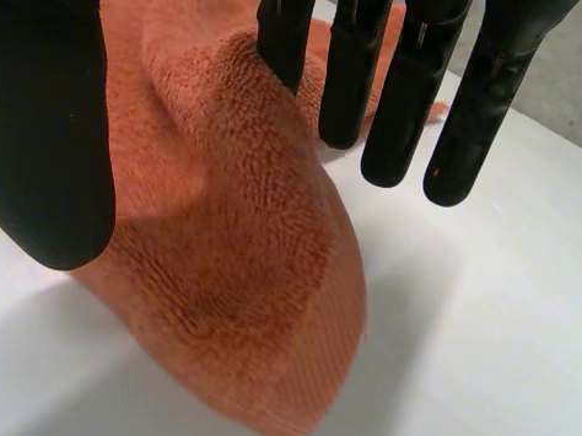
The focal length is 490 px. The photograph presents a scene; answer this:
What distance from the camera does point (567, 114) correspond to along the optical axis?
0.580 metres

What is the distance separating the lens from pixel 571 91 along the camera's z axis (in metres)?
0.571

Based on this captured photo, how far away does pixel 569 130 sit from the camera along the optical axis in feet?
1.912

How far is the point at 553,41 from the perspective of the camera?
0.564 meters

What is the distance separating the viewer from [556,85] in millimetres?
577
